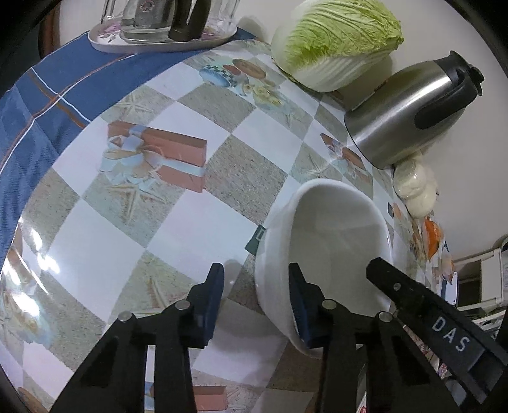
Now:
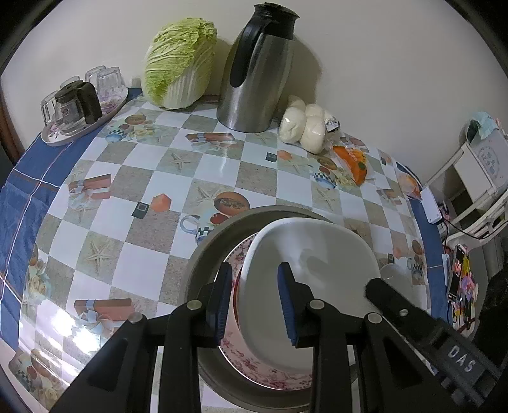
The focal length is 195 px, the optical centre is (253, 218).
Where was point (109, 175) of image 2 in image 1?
[203, 143]
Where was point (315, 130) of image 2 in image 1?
[429, 200]
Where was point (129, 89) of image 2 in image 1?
[237, 27]
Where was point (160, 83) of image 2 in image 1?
[319, 47]
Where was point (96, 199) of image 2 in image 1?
[169, 183]
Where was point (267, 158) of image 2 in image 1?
[388, 210]
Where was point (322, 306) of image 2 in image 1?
on the gripper
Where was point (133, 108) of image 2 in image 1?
[245, 51]
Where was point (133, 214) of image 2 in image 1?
[248, 247]
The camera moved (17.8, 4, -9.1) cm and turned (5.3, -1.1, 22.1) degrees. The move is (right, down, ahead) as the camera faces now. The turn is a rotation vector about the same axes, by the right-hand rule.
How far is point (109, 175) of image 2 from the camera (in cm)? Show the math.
Same point in image 1: (203, 143)
Lens distortion: too large to triangulate
Depth ~ 25.1 cm
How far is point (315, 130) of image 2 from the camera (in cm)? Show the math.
Same point in image 1: (429, 200)
Lens distortion: too large to triangulate
Depth ~ 34.3 cm
